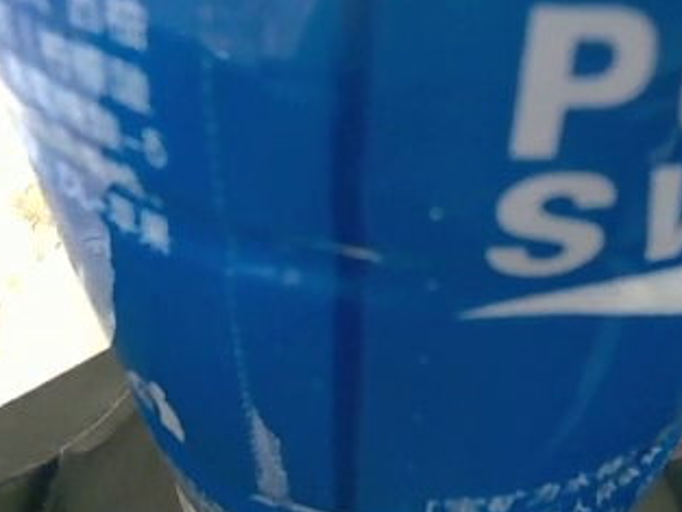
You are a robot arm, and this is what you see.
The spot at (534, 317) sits 52 millimetres from the camera.
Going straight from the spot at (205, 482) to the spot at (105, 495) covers 14 millimetres.
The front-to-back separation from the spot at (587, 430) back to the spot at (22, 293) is 157 millimetres.
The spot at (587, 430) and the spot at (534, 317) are 14 millimetres apart.
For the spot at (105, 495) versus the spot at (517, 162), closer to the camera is the spot at (517, 162).
